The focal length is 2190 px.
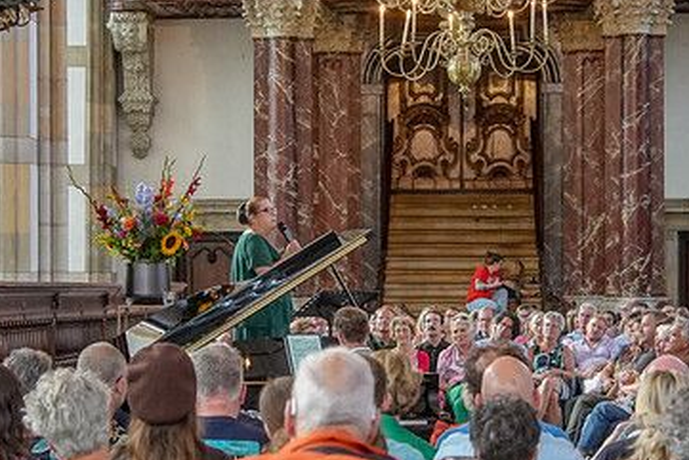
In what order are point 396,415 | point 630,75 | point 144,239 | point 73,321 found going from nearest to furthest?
point 396,415
point 73,321
point 144,239
point 630,75

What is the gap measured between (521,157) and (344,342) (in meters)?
18.0

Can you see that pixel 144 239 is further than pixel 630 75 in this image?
No

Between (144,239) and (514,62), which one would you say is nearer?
(144,239)

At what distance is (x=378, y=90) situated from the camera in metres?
28.4

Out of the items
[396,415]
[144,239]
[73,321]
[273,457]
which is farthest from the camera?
[144,239]

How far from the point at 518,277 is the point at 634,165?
2.28m

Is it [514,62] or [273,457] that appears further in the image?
[514,62]

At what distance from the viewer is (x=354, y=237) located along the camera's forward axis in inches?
497

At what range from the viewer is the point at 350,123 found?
1094 inches

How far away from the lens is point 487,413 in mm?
5959

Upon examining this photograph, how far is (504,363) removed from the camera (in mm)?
7502

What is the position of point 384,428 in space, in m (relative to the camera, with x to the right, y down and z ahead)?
(0.14, 0.71, 7.81)

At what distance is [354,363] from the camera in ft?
15.8

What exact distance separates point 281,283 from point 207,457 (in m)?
5.91

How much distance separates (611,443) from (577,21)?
65.5 ft

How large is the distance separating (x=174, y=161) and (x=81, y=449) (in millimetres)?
23510

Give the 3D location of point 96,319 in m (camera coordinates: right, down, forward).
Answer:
(-1.61, 0.58, 14.17)

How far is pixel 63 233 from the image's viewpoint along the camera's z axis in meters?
25.3

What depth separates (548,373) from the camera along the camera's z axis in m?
10.4

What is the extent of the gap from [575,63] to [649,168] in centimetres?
170

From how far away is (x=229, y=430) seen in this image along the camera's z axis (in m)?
7.44

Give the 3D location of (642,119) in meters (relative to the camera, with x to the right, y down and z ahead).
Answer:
(3.66, -1.36, 26.89)
